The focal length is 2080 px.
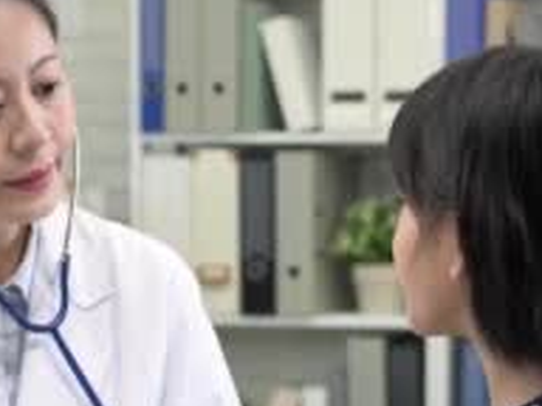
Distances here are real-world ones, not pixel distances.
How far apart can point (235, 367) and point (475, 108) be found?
11.3 feet

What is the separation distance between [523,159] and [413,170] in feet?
0.35

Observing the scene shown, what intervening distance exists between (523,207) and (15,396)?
0.72 meters

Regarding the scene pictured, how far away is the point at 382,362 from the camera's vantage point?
438cm

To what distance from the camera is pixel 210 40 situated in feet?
14.7

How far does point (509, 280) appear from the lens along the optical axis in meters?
1.45

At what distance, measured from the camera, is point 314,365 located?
480 centimetres

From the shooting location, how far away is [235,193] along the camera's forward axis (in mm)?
4482

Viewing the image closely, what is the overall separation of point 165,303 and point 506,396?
655 millimetres

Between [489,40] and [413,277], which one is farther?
[489,40]

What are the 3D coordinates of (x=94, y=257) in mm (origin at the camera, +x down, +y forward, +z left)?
(55, 2085, 176)

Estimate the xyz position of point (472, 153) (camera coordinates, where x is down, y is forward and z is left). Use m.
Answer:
(-0.03, 1.47, -0.14)

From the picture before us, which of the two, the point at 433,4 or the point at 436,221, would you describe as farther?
the point at 433,4

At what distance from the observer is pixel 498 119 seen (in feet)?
4.79

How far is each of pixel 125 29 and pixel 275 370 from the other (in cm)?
88

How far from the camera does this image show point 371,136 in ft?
14.5

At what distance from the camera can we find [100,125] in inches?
197

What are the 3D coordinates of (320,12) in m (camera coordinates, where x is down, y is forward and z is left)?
(-0.44, 4.80, -0.11)

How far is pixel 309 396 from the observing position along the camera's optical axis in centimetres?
445

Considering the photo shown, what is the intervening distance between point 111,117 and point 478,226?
11.7 ft
